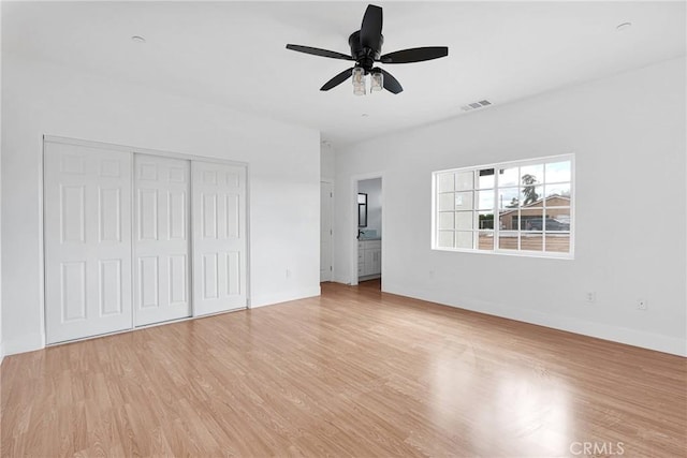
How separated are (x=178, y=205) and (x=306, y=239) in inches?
80.1

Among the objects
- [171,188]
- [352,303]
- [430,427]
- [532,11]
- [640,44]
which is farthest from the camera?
[352,303]

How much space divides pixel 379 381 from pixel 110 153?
365cm

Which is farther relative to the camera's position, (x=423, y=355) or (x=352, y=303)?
(x=352, y=303)

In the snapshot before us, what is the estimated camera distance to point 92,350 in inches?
125

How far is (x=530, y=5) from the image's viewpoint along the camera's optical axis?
2307 millimetres

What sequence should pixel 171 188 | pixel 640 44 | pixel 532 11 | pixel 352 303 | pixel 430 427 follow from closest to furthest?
pixel 430 427 < pixel 532 11 < pixel 640 44 < pixel 171 188 < pixel 352 303

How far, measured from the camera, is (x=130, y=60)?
3109 mm

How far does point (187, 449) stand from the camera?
1.80m

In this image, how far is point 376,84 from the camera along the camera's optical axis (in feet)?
8.79

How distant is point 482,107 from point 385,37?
2251 millimetres

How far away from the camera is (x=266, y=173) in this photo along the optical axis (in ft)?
16.1

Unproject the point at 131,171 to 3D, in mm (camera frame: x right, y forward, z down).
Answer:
(-2417, 3701, -661)

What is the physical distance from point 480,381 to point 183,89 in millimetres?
4281

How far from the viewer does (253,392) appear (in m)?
2.41

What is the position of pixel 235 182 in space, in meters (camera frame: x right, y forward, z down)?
(-1.53, 4.61, -0.66)

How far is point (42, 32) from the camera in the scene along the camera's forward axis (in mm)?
2668

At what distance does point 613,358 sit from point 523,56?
9.52 feet

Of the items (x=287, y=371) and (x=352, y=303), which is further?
(x=352, y=303)

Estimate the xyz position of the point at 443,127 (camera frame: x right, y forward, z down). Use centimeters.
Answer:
(153, 496, -156)

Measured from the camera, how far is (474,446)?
1818 millimetres

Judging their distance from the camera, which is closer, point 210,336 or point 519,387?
point 519,387

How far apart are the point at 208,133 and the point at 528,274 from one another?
4.50 metres
